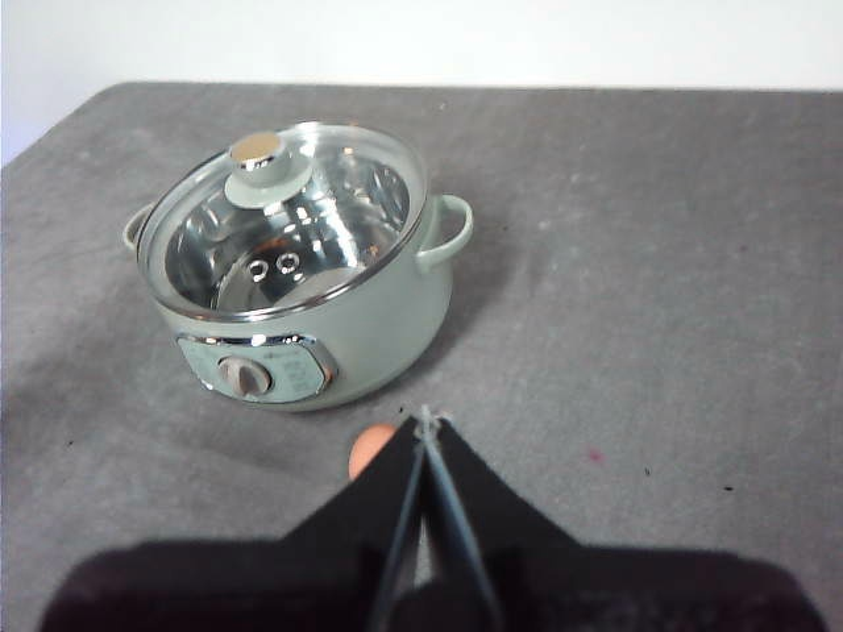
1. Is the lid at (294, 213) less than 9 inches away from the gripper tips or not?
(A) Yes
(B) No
B
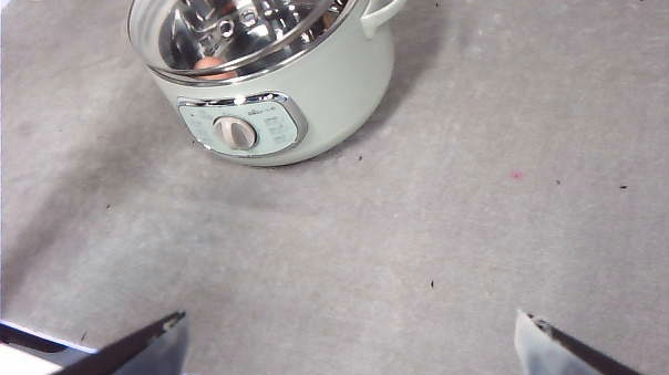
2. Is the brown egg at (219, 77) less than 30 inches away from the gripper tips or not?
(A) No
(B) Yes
B
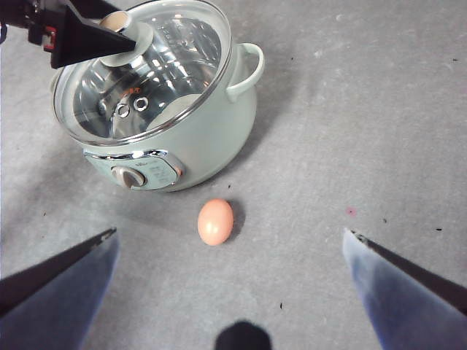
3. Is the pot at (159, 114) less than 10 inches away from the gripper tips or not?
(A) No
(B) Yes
A
